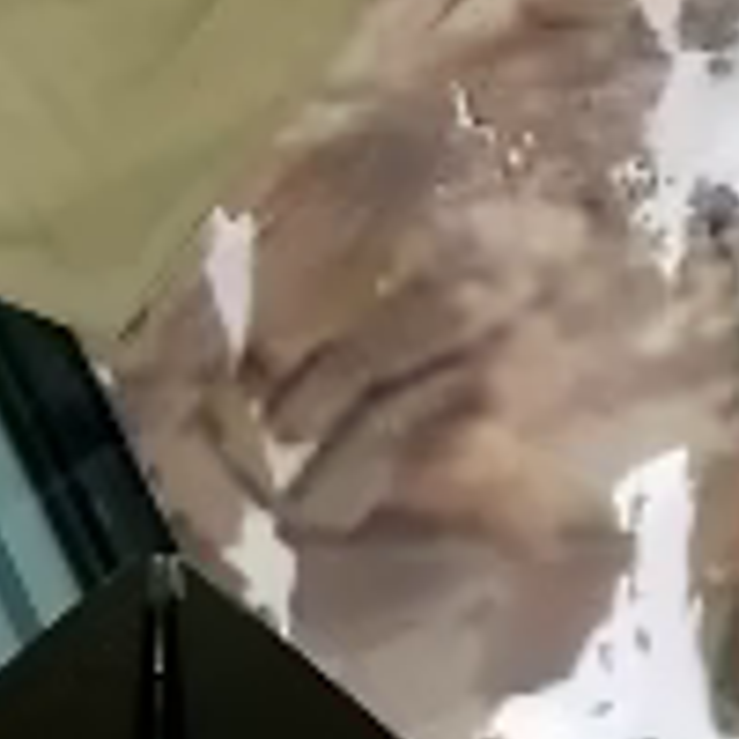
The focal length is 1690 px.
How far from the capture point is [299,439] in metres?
0.452

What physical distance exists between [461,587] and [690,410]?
71mm

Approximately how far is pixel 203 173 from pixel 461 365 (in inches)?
3.85

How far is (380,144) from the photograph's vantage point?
47.2cm

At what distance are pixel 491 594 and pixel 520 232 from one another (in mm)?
95

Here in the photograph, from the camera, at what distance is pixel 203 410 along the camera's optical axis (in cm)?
46.6

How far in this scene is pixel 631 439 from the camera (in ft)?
1.420

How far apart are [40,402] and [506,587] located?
150 mm

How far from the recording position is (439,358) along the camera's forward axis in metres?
0.445

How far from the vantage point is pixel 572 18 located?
0.462m

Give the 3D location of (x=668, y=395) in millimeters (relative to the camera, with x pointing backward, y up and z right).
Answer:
(-433, -7, 73)

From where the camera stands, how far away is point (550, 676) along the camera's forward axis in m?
0.424

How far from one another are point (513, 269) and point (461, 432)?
0.045 metres

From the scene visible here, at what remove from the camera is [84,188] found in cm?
49.0

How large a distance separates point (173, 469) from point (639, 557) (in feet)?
0.416

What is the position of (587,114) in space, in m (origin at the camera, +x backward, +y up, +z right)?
(-0.457, 0.067, 0.056)

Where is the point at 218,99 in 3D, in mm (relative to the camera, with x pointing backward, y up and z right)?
(-484, 77, -43)

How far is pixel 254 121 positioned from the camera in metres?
0.483
